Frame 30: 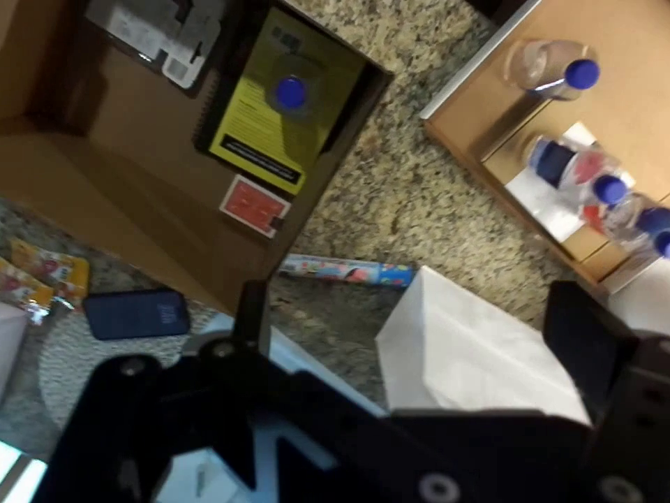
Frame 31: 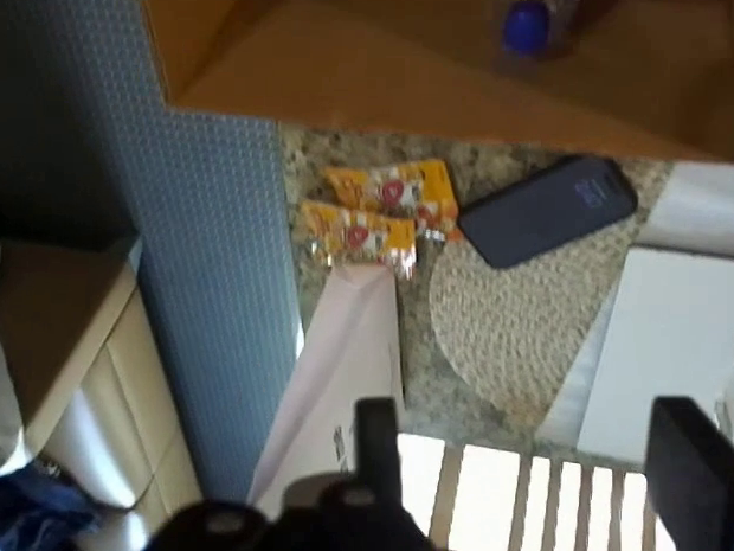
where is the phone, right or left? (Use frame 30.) left
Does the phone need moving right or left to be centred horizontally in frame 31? left
